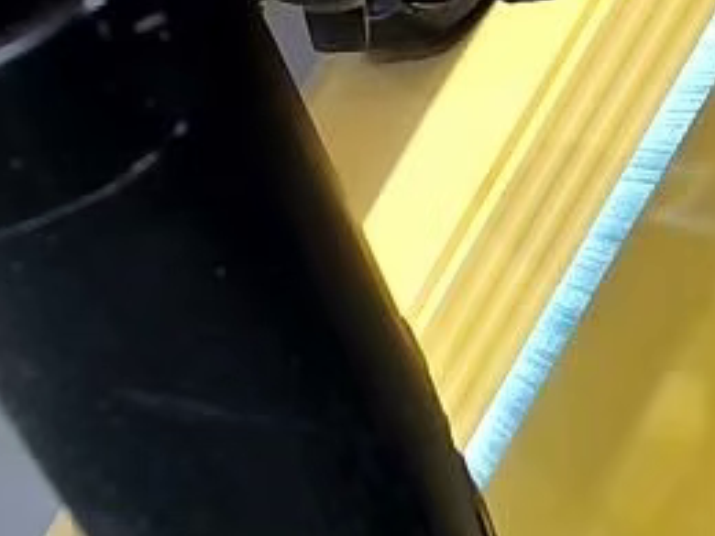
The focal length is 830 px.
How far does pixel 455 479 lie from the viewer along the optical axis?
83 mm

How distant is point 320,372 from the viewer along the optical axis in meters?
0.07

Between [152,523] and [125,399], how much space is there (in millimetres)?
12

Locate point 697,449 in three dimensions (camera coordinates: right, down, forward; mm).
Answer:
(263, 137, 677)

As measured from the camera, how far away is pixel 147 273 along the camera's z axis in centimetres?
6.2

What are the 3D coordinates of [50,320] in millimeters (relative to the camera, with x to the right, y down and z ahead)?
(-23, 4, 63)

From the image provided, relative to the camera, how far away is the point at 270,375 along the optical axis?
6.7 cm

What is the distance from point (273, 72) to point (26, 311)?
26 millimetres

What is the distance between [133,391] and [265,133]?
2.3 cm

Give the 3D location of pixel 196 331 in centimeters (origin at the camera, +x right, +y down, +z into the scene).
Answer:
(-1.2, 0.5, 6.5)

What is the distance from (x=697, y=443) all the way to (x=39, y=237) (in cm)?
69.7

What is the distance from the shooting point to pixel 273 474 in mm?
71

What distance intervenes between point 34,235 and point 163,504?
0.085 ft

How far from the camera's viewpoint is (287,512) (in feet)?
0.24

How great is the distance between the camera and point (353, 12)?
118 mm

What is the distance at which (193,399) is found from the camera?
0.219 ft

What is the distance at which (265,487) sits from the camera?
0.07 meters
